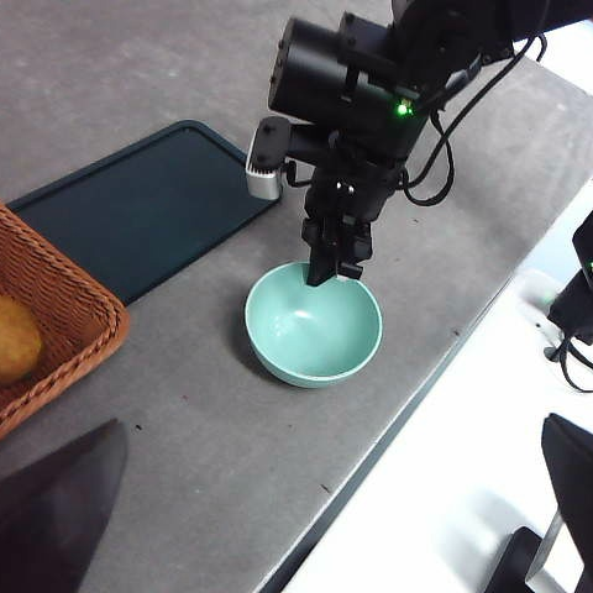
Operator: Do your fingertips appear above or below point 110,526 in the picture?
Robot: Above.
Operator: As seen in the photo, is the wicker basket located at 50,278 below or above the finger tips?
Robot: Above.
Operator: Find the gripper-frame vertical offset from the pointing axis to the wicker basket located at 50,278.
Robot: 7.5 centimetres down.
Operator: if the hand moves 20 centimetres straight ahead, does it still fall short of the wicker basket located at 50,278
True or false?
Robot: True.
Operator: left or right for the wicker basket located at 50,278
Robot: Left.
